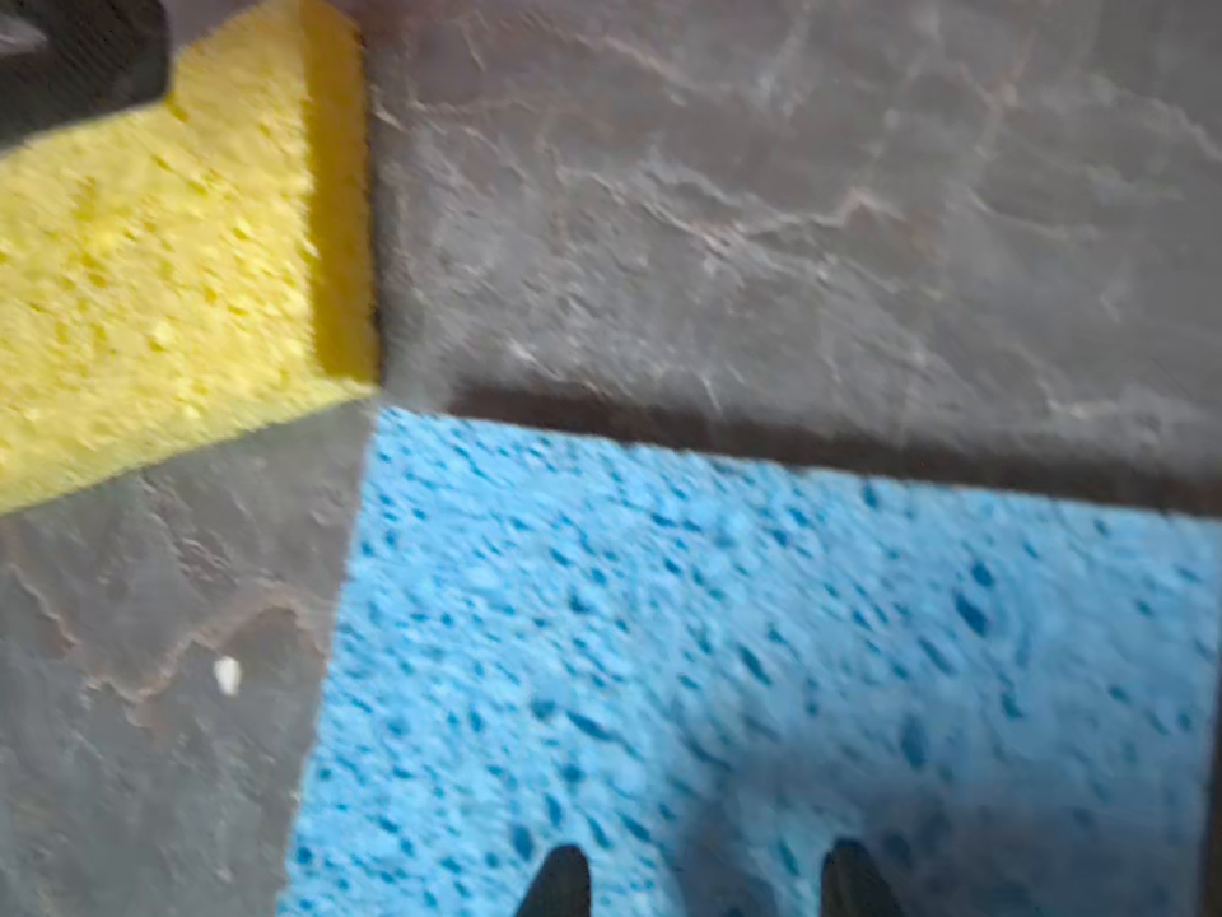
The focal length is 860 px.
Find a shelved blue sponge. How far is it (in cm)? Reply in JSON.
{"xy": [694, 664], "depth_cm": 11.1}
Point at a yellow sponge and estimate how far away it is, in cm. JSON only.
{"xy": [150, 308], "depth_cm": 16.9}
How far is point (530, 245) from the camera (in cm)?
15.3
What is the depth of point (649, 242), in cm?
14.3
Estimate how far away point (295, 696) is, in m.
0.158
